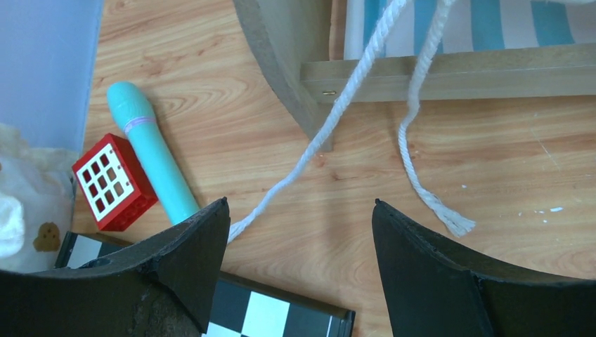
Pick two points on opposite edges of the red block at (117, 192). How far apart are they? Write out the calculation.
Actual size ≈ 10.2 cm
Edges: (94, 146), (132, 222)
Apparent size = √((132 − 94)² + (222 − 146)²) = 85 px
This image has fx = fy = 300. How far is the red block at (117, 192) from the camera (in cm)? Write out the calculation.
Depth = focal length × actual size / apparent size = 300 × 10.2 / 85 = 36.0 cm
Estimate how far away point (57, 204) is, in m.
0.355
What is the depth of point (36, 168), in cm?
35.2
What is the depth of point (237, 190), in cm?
32.8
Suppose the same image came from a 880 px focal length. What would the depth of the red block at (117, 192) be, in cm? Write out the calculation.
Depth = focal length × actual size / apparent size = 880 × 10.2 / 85 = 105.6 cm
